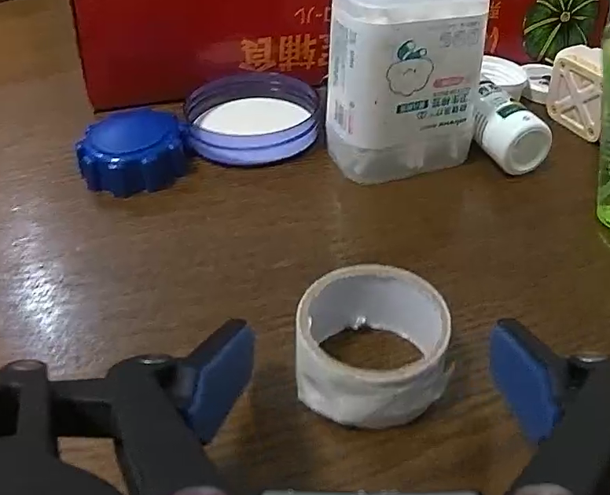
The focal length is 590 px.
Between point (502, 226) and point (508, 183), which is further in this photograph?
point (508, 183)

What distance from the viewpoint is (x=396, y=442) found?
15.7cm

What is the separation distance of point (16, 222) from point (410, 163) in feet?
0.569

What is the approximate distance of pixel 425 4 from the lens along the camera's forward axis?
20.5 cm

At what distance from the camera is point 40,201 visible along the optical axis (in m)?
0.243

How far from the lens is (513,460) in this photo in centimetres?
14.9

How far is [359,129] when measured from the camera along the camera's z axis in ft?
0.767

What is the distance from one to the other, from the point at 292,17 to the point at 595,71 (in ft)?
0.521

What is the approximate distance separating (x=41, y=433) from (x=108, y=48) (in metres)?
0.241

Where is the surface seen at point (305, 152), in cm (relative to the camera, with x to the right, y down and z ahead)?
(0.0, -4.4, 26.9)

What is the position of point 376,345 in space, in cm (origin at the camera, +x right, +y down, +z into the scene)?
(2.2, 3.1, 18.1)

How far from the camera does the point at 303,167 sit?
260 millimetres

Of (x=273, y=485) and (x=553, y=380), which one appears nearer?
(x=553, y=380)

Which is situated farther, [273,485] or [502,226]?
[502,226]

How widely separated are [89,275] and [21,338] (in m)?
0.036

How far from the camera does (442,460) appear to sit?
0.151 metres

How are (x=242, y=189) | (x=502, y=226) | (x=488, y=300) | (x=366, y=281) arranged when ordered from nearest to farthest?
(x=366, y=281) → (x=488, y=300) → (x=502, y=226) → (x=242, y=189)

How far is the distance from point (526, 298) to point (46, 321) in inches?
6.62

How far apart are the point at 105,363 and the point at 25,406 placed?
9.5cm

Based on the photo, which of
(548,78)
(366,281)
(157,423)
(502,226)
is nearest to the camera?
(157,423)

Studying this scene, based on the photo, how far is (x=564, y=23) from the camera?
32.0cm

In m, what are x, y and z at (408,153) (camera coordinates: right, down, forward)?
(0.044, -0.040, 0.245)

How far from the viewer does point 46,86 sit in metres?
0.331
